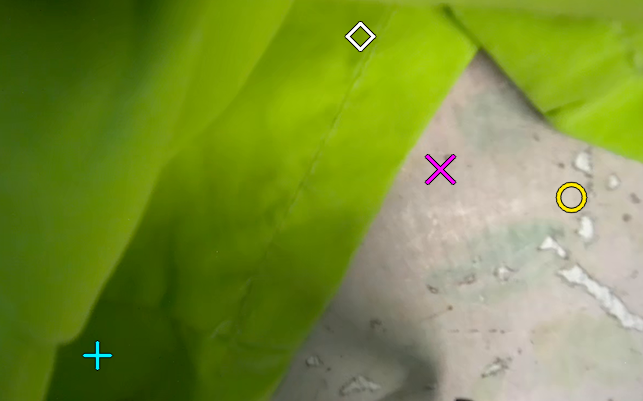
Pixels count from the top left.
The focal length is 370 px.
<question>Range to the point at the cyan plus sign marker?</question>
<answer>The camera's distance to the point at the cyan plus sign marker comes out to 3.2 in.</answer>
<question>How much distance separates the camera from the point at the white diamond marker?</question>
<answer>The depth at the point at the white diamond marker is 3.1 in.</answer>
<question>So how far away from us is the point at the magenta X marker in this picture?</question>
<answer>The depth of the point at the magenta X marker is 3.4 in.</answer>
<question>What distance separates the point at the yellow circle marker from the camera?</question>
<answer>Judging by eye, the point at the yellow circle marker is 3.7 in from the camera.</answer>
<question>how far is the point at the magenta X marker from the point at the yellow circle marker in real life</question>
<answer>The 3D distance between the point at the yellow circle marker and the point at the magenta X marker comes to 1.4 in.</answer>
